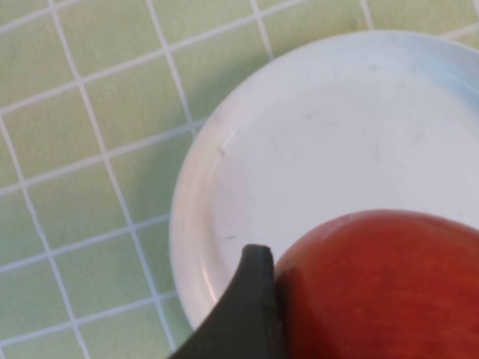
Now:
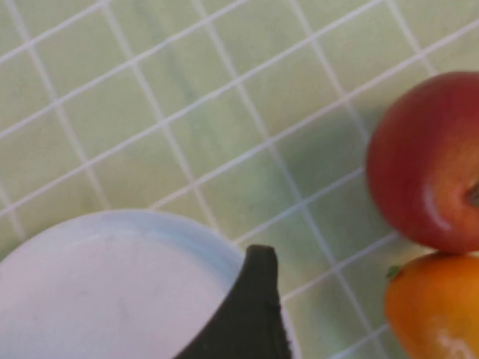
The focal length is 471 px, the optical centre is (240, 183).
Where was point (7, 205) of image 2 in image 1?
[255, 12]
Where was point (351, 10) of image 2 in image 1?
out of view
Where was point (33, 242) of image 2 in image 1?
[298, 55]
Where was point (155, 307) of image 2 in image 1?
[411, 159]
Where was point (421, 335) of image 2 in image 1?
out of view
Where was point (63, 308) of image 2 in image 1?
[305, 140]
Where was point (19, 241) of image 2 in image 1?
[264, 56]
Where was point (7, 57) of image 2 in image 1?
out of view
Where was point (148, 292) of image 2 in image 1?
[406, 141]
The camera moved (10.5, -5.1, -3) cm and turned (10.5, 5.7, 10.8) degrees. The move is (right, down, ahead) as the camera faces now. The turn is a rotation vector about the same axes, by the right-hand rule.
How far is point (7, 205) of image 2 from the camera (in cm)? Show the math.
Match in image 1: (255, 12)
Lens distortion: small
Without the rotation = (255, 12) rotated by (-10.5, -5.7, -10.8) degrees = (186, 108)
Shift in x = 186 - 7 = 179 px
Pixels from centre = 186 - 240 = -54 px
Depth = (focal length * move right - pixels from centre * move ahead) / shift = (471 * 10.5 - (-54) * (-3)) / 179 = (4945.5 - 162) / 179 = 4783.5 / 179 = 26.7 cm
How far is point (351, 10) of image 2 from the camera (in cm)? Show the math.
Match in image 1: out of view, so can't triangulate
Depth by eye: about 27.6 cm
